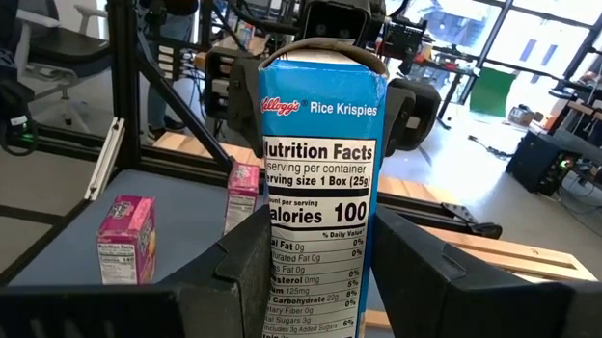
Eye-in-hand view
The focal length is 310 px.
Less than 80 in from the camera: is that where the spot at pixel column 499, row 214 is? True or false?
false

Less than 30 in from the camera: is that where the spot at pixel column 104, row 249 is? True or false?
true

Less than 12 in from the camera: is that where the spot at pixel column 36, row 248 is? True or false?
false

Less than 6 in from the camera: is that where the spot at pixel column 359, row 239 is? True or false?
true

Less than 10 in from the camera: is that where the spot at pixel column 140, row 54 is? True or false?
false

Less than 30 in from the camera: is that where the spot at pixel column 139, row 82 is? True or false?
true

